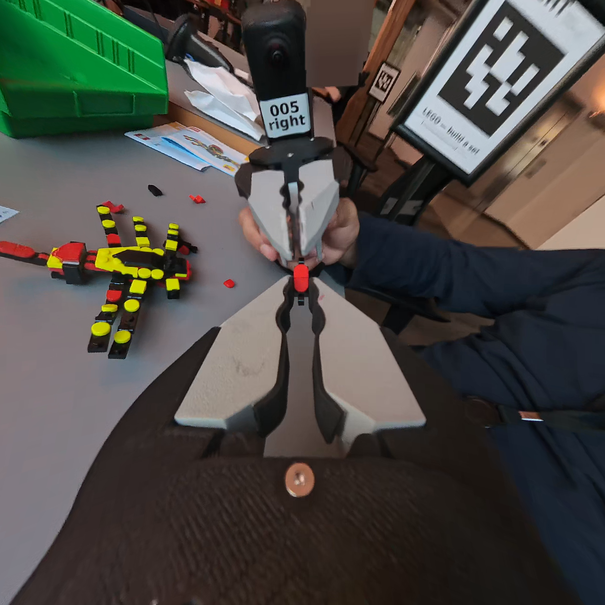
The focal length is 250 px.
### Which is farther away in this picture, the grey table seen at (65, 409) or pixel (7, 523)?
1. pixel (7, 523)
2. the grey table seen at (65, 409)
2

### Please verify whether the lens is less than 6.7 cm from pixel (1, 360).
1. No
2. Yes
1

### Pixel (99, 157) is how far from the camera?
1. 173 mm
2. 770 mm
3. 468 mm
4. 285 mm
4

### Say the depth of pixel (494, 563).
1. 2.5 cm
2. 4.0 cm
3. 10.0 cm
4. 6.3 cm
2

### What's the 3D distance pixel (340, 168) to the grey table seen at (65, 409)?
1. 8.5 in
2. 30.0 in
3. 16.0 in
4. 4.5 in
1

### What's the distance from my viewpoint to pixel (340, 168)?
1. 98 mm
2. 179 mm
2

